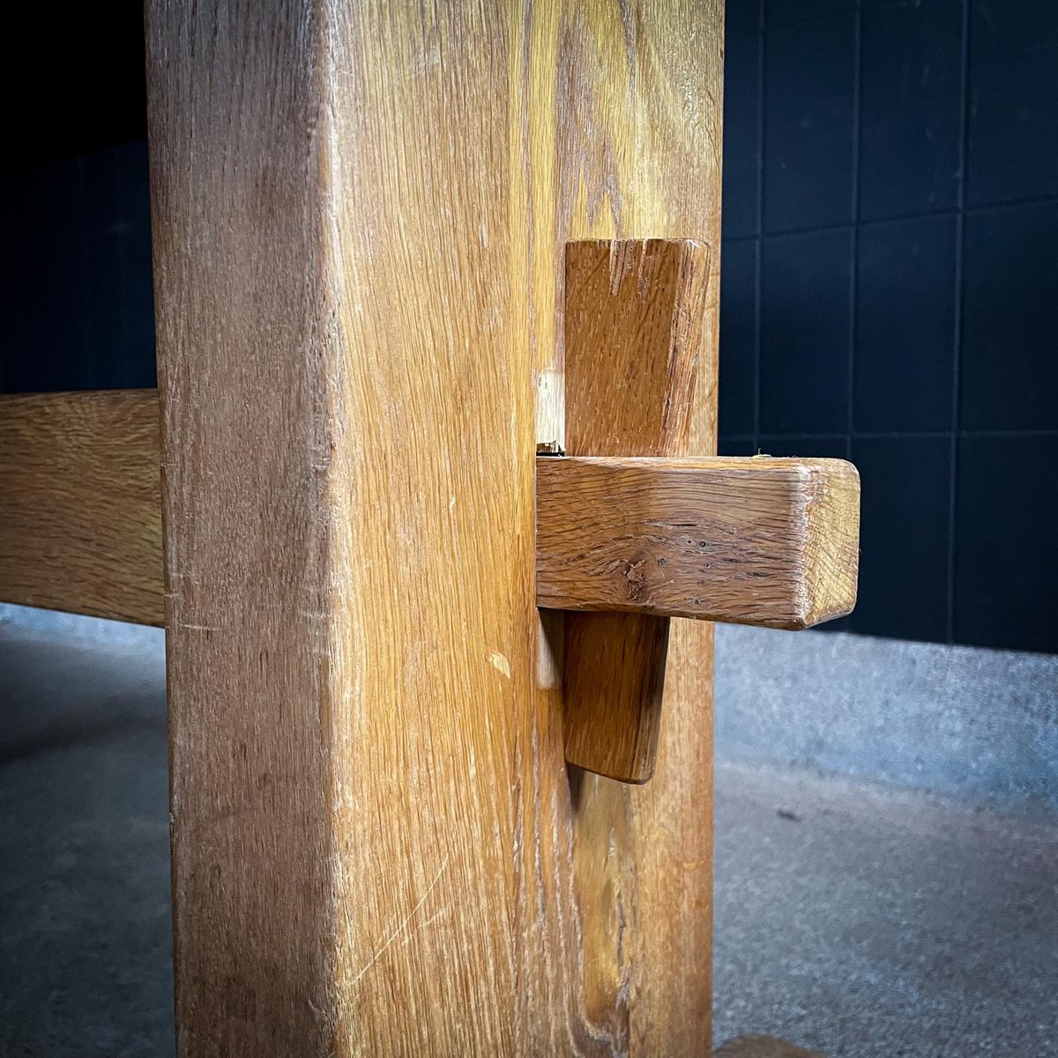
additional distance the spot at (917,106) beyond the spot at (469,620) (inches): 29.3
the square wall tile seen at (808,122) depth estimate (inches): 42.5
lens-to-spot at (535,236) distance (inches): 11.1
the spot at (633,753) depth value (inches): 11.4
